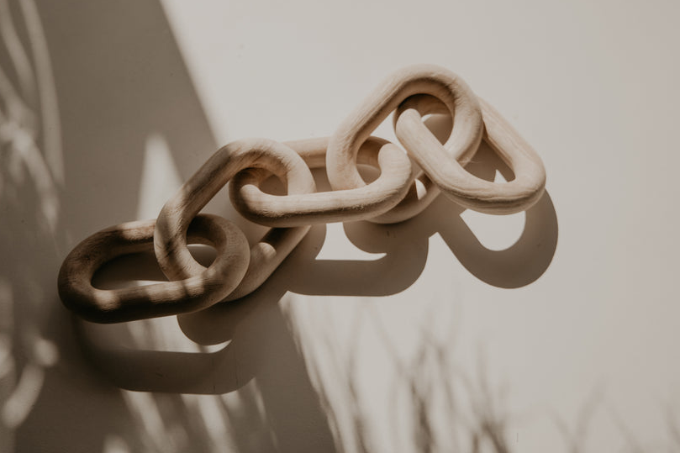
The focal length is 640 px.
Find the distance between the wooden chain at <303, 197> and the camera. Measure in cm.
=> around 38.5 cm
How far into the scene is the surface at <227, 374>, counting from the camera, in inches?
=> around 15.4 in
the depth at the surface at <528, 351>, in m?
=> around 0.401 m
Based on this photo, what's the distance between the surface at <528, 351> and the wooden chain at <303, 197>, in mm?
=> around 170 mm
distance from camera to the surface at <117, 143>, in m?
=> around 0.440 m
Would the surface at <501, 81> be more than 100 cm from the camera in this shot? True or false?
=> false
